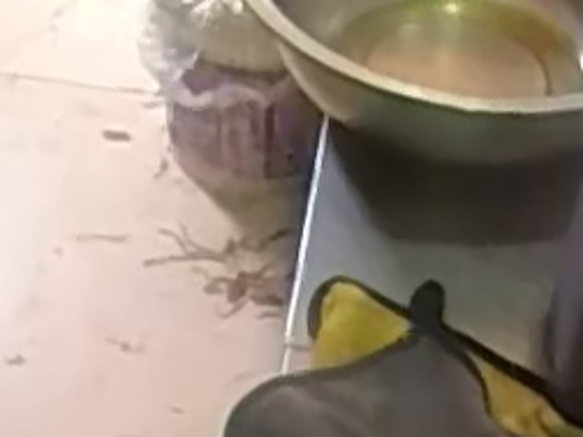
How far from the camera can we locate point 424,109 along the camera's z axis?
0.821 m

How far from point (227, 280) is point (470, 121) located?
1.078m

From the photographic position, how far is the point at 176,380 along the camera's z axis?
1730 millimetres

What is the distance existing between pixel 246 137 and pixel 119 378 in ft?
1.208

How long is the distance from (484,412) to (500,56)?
0.338 metres

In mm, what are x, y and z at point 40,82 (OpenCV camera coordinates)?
(-391, -213, 2121)

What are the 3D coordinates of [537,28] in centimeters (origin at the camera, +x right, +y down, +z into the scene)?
(19.0, -14.6, 102.5)

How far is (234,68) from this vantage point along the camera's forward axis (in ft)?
5.707

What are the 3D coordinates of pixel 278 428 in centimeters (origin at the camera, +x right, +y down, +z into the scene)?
(-0.6, 11.0, 70.3)

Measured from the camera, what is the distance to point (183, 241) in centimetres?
190.4

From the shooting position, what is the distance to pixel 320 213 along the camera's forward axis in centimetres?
94.8

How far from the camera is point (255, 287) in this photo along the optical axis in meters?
1.828

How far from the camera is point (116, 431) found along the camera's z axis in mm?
1714

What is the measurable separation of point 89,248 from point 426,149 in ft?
3.597

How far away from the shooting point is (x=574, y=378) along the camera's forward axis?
76.2 cm

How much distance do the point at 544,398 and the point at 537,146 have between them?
15.8 cm

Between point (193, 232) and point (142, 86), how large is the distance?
0.223 m

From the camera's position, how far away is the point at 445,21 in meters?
1.038
